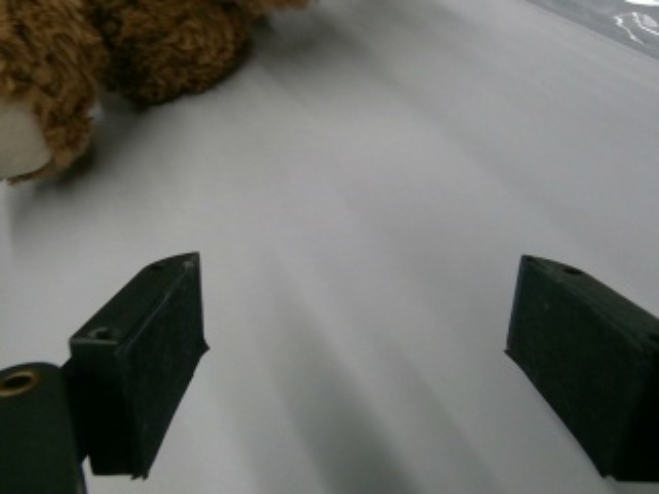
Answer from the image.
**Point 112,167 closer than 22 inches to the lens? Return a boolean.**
True

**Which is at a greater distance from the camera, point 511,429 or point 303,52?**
Point 303,52.

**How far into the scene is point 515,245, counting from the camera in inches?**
About 6.2 inches.

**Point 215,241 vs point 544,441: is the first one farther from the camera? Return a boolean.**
True

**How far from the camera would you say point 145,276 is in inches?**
About 3.4 inches.

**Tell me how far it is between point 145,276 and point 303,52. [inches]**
About 7.8 inches.

